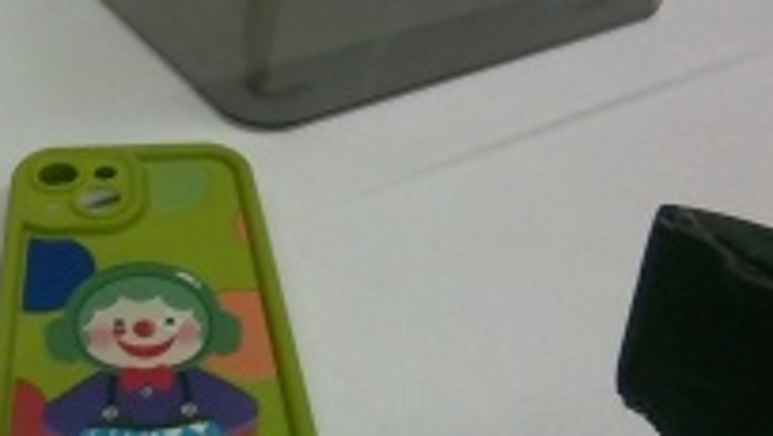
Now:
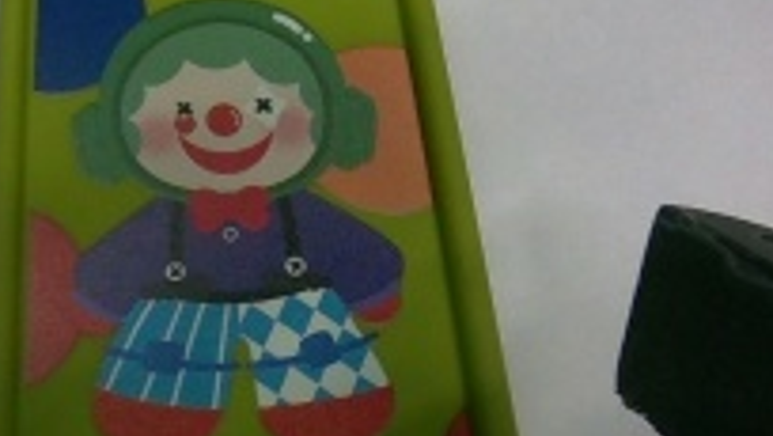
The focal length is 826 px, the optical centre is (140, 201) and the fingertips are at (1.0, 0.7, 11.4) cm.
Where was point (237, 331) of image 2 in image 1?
out of view
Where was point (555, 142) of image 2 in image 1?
[360, 353]
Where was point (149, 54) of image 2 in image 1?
[97, 293]
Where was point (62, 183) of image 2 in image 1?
[37, 363]
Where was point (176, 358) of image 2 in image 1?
out of view
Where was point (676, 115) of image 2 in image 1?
[435, 339]
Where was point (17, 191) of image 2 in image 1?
[7, 367]
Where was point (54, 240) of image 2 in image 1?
[30, 395]
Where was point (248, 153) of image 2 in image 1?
[159, 347]
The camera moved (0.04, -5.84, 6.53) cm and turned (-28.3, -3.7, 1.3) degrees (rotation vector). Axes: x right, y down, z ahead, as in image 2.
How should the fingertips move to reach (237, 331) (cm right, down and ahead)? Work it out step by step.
Match in image 1: out of view, so can't triangulate
Depth ≈ 12.3 cm
Right of the camera = (x - centre x) · depth / focal length = (237 - 140) · 12.3 / 826 = 1.4 cm
Down from the camera = (y - centre y) · depth / focal length = (331 - 201) · 12.3 / 826 = 1.9 cm
From the fingertips = (right, down, depth) - fingertips = (1.4, 1.9, 12.3) - (1.0, 0.7, 11.4) = (0.4, 1.2, 0.9) cm
Is that point where the fingertips would close? maybe
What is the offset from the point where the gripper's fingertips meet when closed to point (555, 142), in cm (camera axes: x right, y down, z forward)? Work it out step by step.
Match in image 1: (360, 353)
Lens distortion: small
Corrected for the turn = (360, 353) rotated by (28.3, 3.7, -1.3) degrees = (427, -73)
Parallax in y = -73 - 142 = -215 px
Pixels from centre = -73 - 201 = -274 px
Depth = (focal length · move down - pixels from centre · move ahead) / parallax = (826 · (-5.84) - (-274) · 6.53) / (-215) = (-4823.84 - (-1789.22)) / (-215) = -3034.62 / (-215) = 14.1 cm
Right of the camera = (x - centre x) · depth / focal length = (555 - 140) · 14.1 / 826 = 7.1 cm
Down from the camera = (y - centre y) · depth / focal length = (142 - 201) · 14.1 / 826 = -1.0 cm
From the fingertips = (right, down, depth) - fingertips = (7.1, -1.0, 14.1) - (1.0, 0.7, 11.4) = (6.1, -1.7, 2.7) cm
Is that point where the fingertips would close? no
